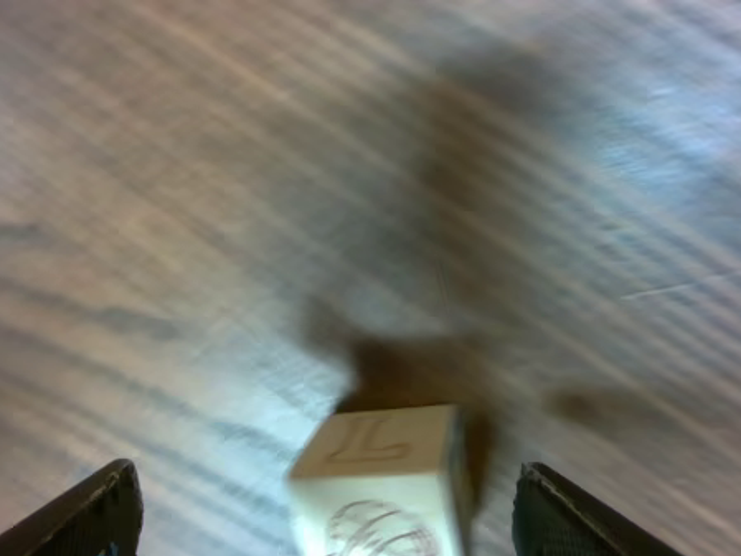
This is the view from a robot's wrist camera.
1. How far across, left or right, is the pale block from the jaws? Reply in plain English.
1.0 cm to the right or so.
